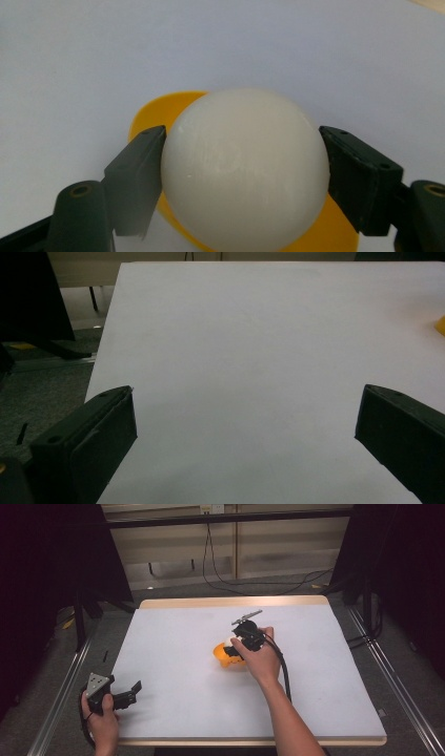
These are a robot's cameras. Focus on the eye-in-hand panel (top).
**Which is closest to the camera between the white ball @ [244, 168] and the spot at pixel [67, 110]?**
The closer one is the white ball @ [244, 168].

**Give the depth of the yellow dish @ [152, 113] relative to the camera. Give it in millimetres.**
It's roughly 137mm from the lens.

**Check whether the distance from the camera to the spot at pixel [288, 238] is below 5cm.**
no

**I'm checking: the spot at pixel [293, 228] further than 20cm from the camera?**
no

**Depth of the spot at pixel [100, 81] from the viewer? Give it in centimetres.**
The spot at pixel [100, 81] sits about 21.4cm away.

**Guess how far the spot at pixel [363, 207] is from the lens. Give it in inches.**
Approximately 2.7in.

